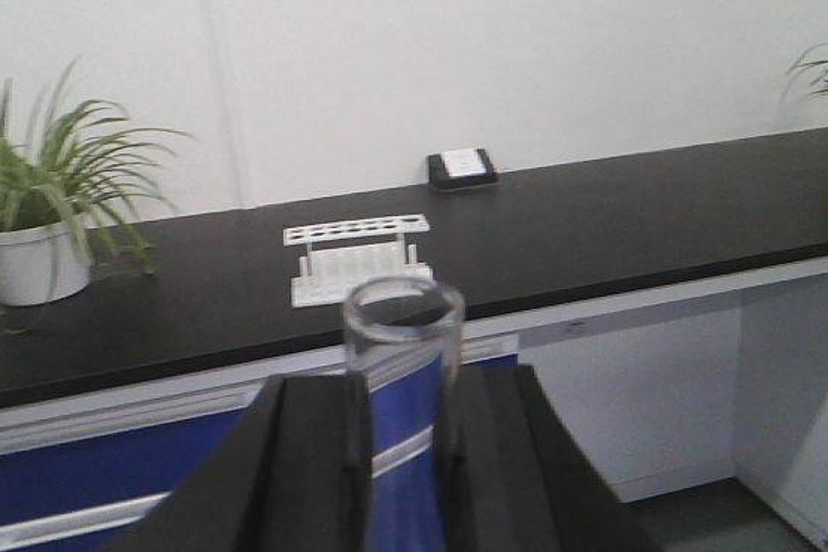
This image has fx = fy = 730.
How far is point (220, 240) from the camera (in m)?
1.43
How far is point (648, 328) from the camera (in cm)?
161.7
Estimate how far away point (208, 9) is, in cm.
152.1
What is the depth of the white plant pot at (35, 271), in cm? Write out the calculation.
Actual size ≈ 12.6 cm
Opposite edges: (29, 228), (40, 304)
Apparent size = √((40 − 29)² + (304 − 228)²) = 77 px
Distance = focal length × actual size / apparent size = 730 × 12.6 / 77 = 119.5 cm
